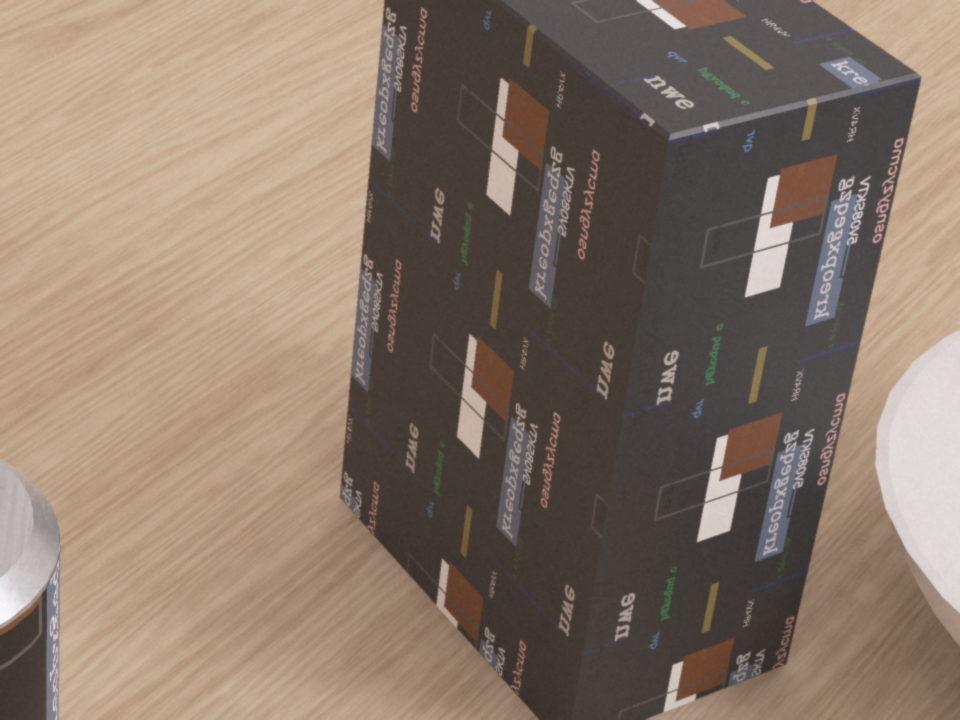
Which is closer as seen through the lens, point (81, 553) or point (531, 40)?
point (531, 40)

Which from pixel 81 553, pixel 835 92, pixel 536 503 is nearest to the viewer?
pixel 835 92

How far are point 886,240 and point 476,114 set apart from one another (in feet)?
0.835

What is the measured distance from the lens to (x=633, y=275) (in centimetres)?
48.1

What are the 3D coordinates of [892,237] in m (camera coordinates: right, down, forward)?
(0.121, -0.036, 0.740)

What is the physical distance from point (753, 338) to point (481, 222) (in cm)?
6.2

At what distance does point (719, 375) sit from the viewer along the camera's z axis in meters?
0.506

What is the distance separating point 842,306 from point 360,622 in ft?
0.452

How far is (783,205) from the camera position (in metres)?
0.489

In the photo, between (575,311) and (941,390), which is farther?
(941,390)

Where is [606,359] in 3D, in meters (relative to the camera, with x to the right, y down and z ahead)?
(0.025, 0.000, 0.496)

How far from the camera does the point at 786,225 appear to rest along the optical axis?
0.493 metres

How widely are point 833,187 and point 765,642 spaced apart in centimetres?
12.3

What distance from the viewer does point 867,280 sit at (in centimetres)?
51.7

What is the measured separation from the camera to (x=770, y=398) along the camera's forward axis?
52.0 centimetres

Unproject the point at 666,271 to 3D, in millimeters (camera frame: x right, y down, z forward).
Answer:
(36, -17, 480)

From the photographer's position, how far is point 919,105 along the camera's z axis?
80.9cm

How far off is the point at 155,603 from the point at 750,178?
0.182m

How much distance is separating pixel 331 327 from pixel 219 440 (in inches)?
2.34

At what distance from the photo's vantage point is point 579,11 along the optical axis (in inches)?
19.58

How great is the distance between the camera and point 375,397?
58.3cm

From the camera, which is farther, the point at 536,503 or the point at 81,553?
the point at 81,553

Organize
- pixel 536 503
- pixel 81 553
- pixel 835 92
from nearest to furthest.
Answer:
pixel 835 92
pixel 536 503
pixel 81 553
